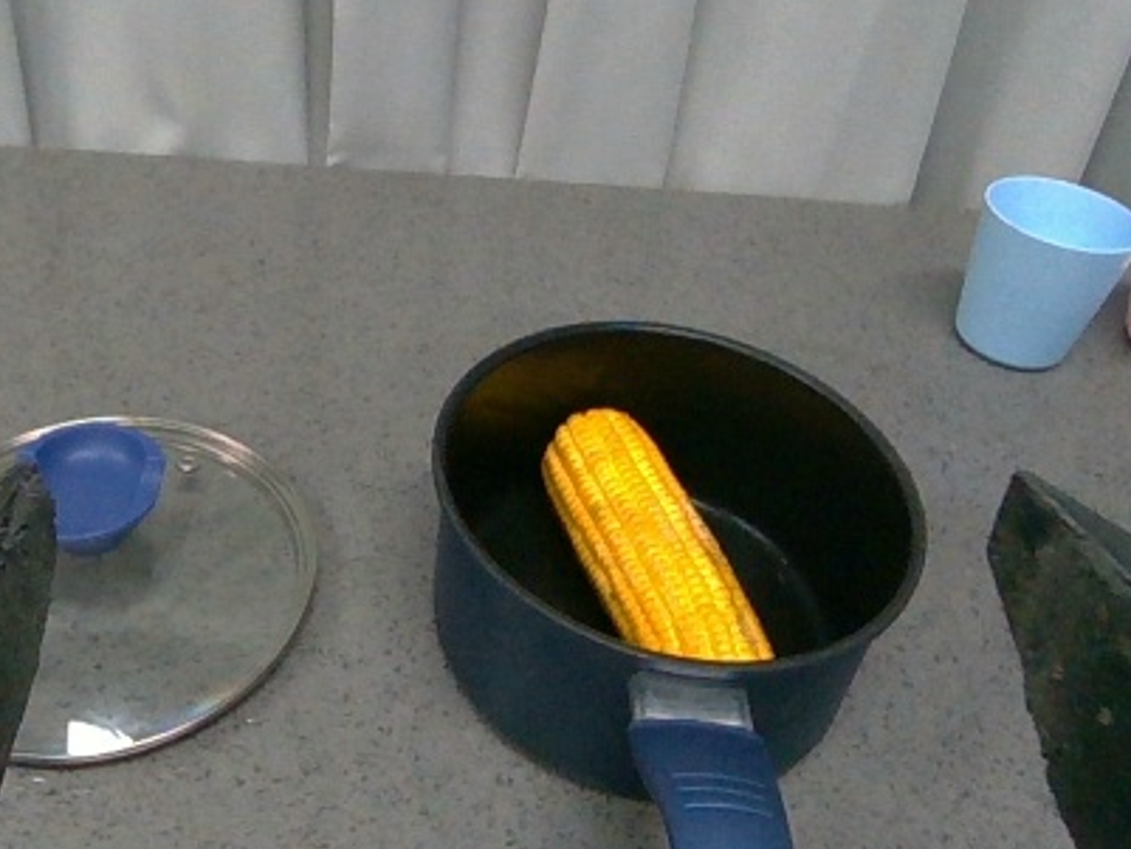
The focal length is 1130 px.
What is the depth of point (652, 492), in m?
0.410
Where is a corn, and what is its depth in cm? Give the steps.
Pixel: (667, 579)
Opposite edges: (594, 578), (703, 520)
Apparent span = √((703 − 594)² + (578 − 520)²) = 123 px
Real span ≈ 4.4 cm
Distance = focal length × real span / apparent span = 1130 × 4.4 / 123 = 40.4 cm
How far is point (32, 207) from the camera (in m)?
0.672
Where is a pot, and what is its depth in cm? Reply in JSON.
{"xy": [802, 492], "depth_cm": 44.3}
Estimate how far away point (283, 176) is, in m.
0.725
